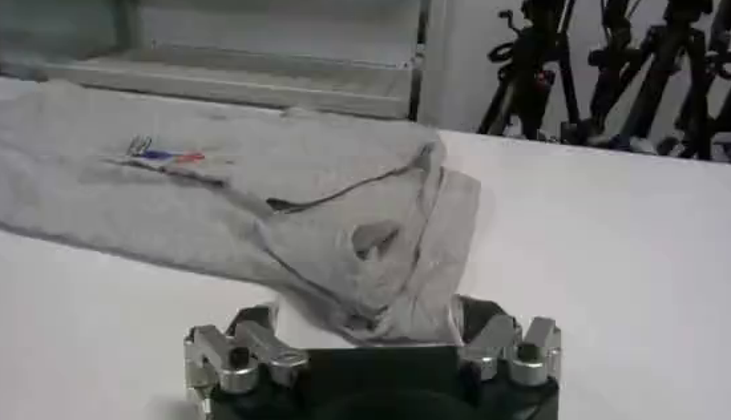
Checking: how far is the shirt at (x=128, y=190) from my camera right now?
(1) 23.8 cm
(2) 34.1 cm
(2)
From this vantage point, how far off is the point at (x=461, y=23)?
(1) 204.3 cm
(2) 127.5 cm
(2)
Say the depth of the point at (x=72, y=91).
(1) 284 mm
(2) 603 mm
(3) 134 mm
(2)
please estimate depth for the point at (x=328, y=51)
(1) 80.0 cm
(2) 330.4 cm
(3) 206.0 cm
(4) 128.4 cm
(4)
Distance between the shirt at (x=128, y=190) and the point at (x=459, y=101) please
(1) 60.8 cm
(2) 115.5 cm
(2)
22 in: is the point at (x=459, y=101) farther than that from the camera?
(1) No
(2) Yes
(2)
